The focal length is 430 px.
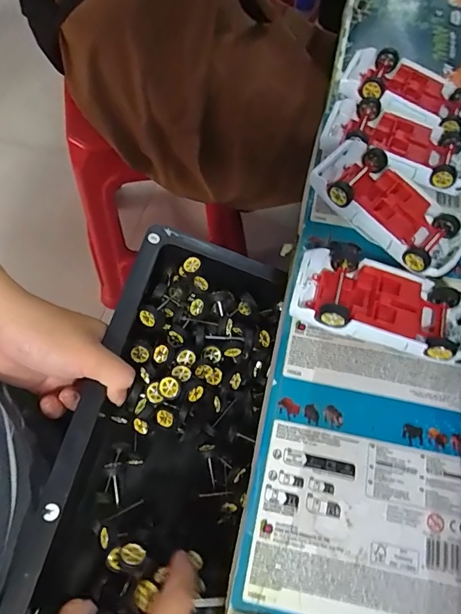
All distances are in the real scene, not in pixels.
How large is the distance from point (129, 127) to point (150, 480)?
1.787 ft

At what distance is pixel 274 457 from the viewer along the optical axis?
278 millimetres

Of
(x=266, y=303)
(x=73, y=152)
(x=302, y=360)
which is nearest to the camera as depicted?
(x=302, y=360)

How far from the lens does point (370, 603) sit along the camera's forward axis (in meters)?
0.24

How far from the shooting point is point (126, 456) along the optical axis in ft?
1.23

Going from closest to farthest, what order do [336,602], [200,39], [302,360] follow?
[336,602], [302,360], [200,39]

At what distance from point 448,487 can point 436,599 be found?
0.07 metres

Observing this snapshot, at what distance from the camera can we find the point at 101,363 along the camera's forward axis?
31.6cm

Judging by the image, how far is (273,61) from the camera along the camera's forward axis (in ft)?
2.21

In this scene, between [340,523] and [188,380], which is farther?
[188,380]

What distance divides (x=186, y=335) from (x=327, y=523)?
0.20m

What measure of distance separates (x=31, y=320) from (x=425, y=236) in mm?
311

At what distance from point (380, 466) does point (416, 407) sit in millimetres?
50

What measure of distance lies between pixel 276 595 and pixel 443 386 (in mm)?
178

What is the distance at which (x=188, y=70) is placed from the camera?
669mm

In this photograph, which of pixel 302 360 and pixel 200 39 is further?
pixel 200 39

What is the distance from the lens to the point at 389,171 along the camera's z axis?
35.0 cm

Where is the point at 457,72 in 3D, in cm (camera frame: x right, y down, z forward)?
(23.6, -24.2, 45.6)

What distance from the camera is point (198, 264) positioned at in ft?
1.31

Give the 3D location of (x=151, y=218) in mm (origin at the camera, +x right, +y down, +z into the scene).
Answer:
(-234, -261, 1301)

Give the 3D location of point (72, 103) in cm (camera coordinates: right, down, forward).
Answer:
(-24.9, -32.0, 70.8)

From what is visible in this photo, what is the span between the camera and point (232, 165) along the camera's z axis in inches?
28.33
